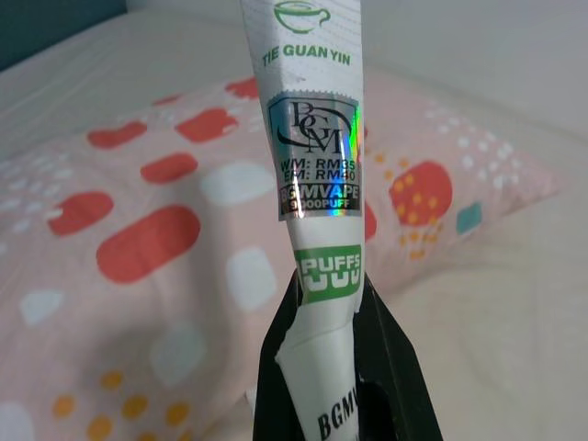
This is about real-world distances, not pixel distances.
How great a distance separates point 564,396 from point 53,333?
46.6 centimetres

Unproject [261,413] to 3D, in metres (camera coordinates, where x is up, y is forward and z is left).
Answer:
(-0.034, 0.065, 0.006)

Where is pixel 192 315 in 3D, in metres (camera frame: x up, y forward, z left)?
(-0.069, 0.264, 0.072)

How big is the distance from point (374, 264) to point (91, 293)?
0.22 m

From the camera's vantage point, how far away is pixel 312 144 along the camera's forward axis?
72 mm

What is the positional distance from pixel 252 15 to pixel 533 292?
1.627 feet

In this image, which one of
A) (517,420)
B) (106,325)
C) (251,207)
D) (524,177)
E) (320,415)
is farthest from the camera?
(524,177)

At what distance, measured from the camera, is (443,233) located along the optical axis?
362 millimetres

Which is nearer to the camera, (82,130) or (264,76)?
(264,76)

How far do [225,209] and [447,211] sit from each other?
0.692 feet

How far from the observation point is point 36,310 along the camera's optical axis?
0.25 meters

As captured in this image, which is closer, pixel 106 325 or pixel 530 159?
pixel 106 325

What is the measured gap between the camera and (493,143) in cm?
40.1

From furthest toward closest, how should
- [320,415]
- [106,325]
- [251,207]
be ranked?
[251,207], [106,325], [320,415]

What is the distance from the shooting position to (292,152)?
2.81 inches

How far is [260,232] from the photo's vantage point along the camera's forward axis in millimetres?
293

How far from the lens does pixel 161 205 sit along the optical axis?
0.30m

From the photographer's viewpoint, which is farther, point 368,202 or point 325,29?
point 368,202

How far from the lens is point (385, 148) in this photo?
14.10 inches

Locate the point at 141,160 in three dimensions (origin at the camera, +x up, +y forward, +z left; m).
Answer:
(0.052, 0.339, 0.138)

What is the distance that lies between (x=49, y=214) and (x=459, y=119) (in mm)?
408

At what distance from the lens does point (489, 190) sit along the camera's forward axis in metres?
0.38
